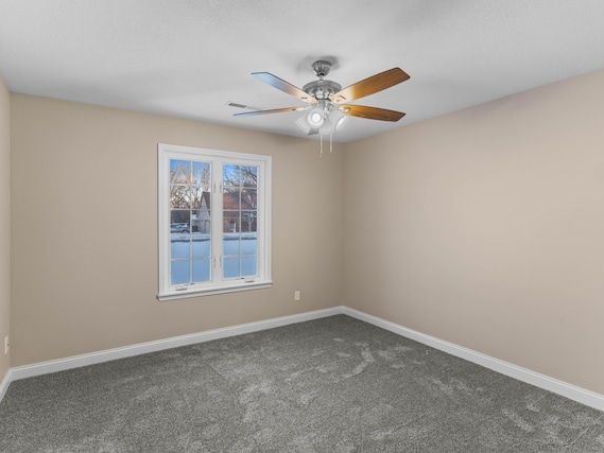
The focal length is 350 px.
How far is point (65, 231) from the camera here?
3.11 metres

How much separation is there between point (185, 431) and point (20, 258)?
209 centimetres

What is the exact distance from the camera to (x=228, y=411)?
250cm

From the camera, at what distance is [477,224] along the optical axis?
11.3 feet

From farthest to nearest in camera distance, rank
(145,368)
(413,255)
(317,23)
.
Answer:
(413,255) → (145,368) → (317,23)

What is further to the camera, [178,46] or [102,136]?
[102,136]

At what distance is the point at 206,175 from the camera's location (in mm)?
3969

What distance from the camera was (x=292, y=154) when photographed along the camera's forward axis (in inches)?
179

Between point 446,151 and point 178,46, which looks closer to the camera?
point 178,46

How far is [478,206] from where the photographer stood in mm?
3431

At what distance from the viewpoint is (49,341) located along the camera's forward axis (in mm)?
3044

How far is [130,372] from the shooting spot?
3.05m

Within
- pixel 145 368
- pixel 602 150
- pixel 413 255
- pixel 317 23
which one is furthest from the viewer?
pixel 413 255

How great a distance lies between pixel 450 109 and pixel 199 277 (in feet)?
10.5

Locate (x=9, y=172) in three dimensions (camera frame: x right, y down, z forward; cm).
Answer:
(-245, -45, 282)

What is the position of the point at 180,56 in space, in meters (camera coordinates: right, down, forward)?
(-0.82, -1.14, 2.32)

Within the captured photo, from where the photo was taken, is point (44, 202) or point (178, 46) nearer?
point (178, 46)

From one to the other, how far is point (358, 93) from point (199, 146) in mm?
2196

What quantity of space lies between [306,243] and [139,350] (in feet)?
7.66

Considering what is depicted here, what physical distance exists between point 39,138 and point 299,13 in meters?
2.58

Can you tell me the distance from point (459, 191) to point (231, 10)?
108 inches

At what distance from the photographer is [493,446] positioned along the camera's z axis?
2.19m

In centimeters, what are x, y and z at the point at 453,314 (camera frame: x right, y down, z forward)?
(155, 90, 365)
